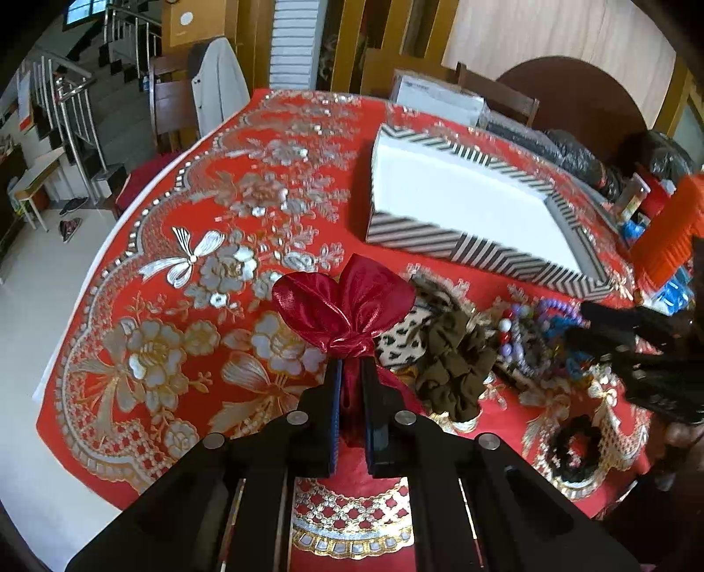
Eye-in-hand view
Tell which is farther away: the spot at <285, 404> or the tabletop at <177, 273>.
It's the tabletop at <177, 273>.

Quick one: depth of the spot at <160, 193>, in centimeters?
The spot at <160, 193> sits about 24.6 centimeters away.

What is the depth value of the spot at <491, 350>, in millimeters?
173 millimeters.

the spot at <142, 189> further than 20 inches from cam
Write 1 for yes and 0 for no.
1

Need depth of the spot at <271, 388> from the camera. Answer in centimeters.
Around 15.5 centimeters.

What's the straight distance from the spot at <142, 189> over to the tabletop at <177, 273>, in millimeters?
Around 921 millimeters.

